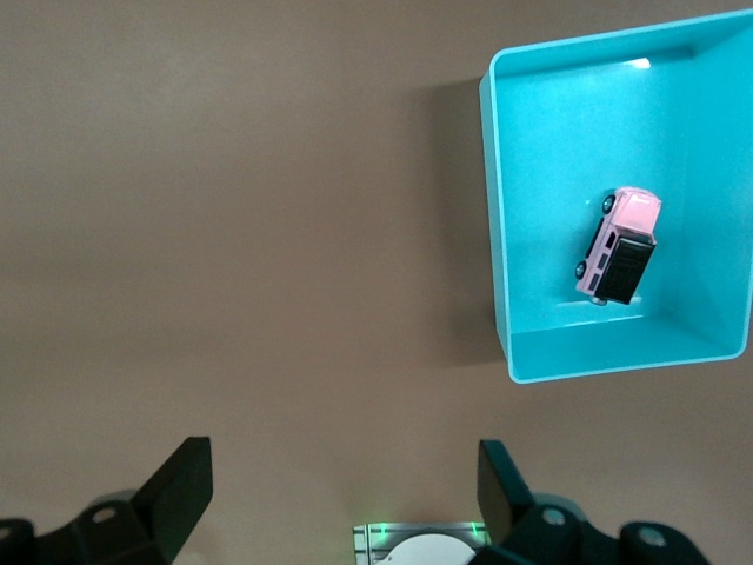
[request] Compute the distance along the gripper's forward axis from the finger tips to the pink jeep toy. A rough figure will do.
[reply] around 320mm
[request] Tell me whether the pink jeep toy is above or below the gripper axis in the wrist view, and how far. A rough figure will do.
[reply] up by 65mm
